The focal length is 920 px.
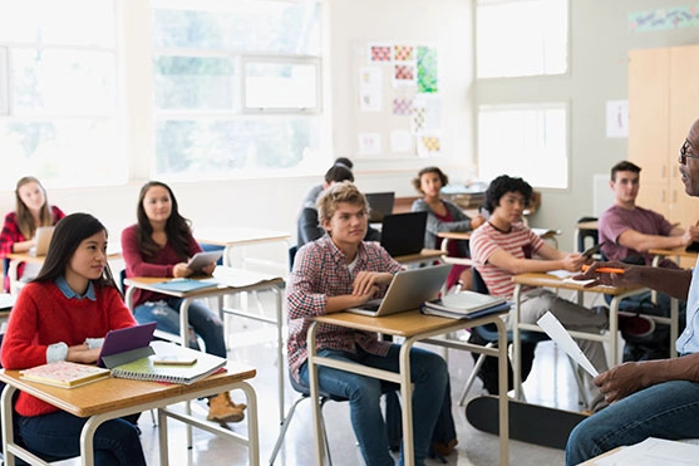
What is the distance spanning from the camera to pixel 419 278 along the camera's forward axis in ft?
11.2

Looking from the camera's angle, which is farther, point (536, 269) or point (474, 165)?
point (474, 165)

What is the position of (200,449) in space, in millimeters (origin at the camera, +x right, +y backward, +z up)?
(-663, -4105, -957)

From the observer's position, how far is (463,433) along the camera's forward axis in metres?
4.20

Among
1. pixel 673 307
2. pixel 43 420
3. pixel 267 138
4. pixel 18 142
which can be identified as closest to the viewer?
pixel 43 420

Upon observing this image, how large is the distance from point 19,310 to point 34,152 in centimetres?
478

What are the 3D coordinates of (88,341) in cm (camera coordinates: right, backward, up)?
(-82, -288, -34)

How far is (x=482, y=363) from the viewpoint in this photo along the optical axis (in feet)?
14.6

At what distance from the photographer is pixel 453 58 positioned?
968cm

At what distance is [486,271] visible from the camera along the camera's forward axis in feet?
14.7

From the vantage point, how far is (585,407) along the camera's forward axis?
451 cm

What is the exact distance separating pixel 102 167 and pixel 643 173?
4.71m

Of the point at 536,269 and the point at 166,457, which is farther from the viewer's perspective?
the point at 536,269

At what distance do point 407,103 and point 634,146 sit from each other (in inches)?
91.3

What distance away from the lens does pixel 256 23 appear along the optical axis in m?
8.40

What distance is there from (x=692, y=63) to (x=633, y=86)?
62 cm

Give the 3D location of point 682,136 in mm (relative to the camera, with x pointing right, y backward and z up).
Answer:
(2843, -7775, 826)

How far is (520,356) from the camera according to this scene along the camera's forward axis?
169 inches

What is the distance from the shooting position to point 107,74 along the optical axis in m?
7.55

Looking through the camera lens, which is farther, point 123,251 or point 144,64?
point 144,64

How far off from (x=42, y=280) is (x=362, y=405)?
1.19 meters

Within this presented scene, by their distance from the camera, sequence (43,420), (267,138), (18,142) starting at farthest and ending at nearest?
(267,138)
(18,142)
(43,420)

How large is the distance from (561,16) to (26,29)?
508 cm
